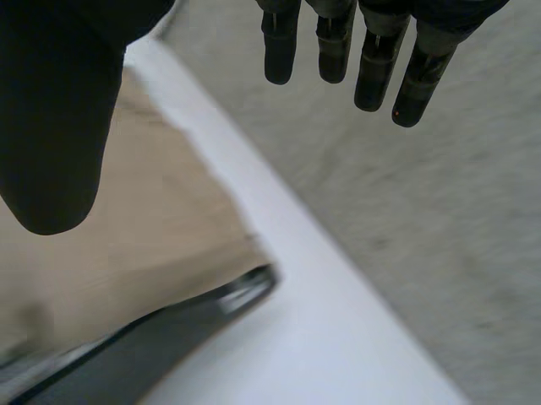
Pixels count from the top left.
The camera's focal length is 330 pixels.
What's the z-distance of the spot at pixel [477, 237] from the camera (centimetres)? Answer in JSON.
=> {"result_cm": 53.0}
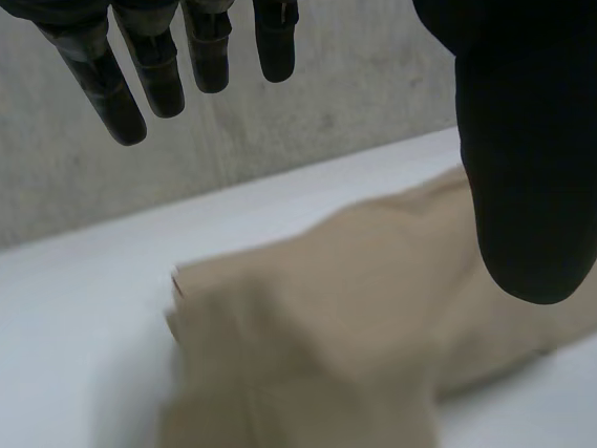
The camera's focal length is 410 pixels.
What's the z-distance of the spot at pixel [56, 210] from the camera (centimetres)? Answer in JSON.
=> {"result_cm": 59.8}
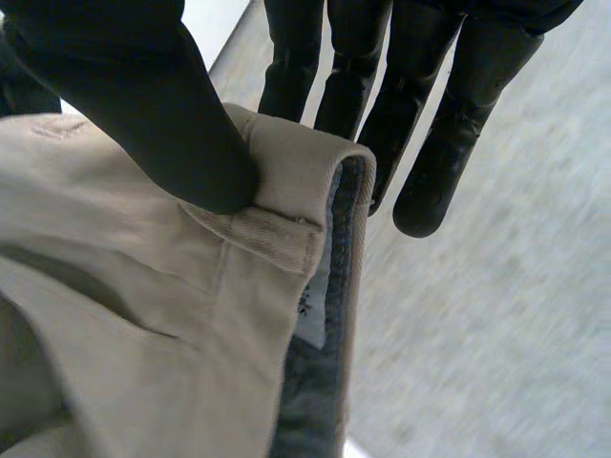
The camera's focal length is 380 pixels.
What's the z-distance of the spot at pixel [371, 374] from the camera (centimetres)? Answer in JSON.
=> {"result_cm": 64.7}
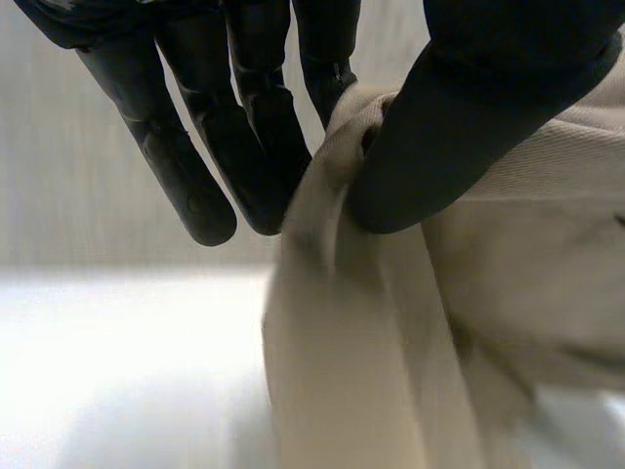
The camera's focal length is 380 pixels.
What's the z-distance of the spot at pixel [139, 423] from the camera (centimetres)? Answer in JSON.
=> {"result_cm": 36.3}
